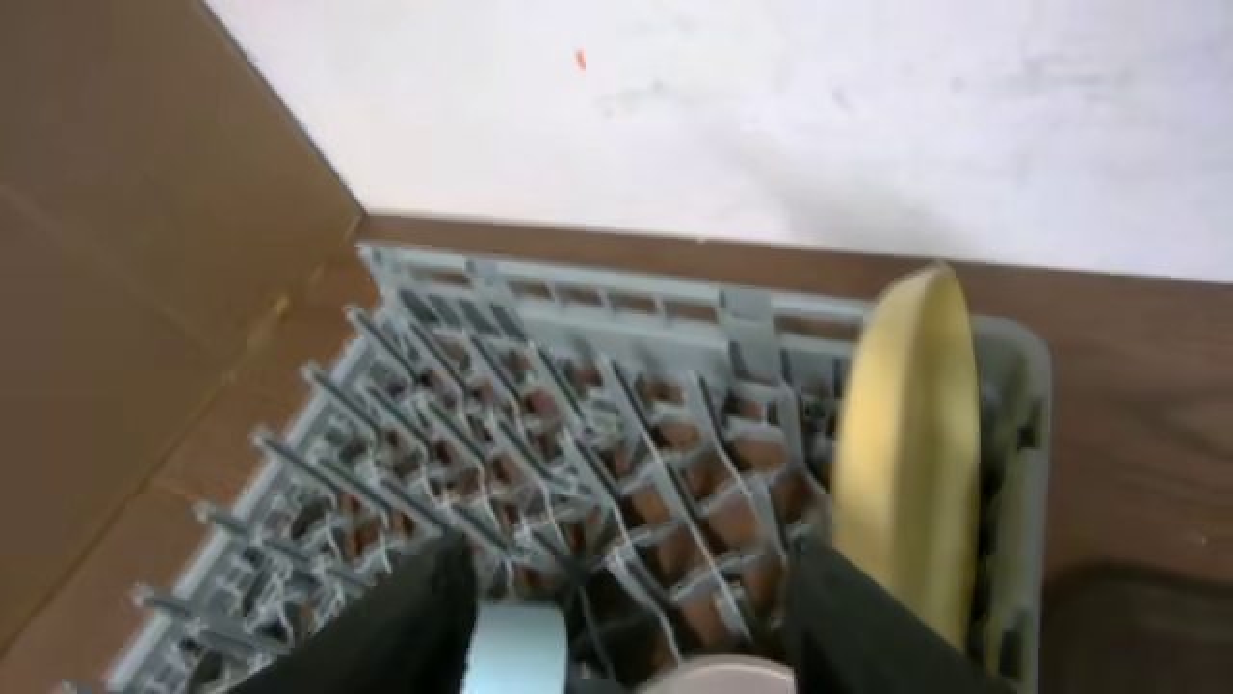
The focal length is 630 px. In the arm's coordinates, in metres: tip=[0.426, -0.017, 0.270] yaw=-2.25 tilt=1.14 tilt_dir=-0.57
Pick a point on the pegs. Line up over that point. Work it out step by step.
Pegs: pixel (661, 463)
Spot straight below the gripper: below the image
Gap right in the image ≈ -0.037 m
Gap up in the image ≈ 0.156 m
Image right, in the arm's axes = (cos(yaw), sin(yaw)) = (cos(-2.25), sin(-2.25)) = (-0.628, -0.778)
Image up, in the arm's axes = (-sin(yaw), cos(yaw)) = (0.778, -0.628)
Move = gap right × image right + gap up × image up = -0.037 × (-0.628, -0.778) + 0.156 × (0.778, -0.628) = (0.145, -0.069) m
Target = tip + move = (0.426, -0.017) + (0.145, -0.069) = (0.571, -0.086) m
Length of the move = √(0.145² + (-0.069)²) = 0.161 m
Lined up already (within 0.02 m)? 0.161 ≥ 0.02, so no
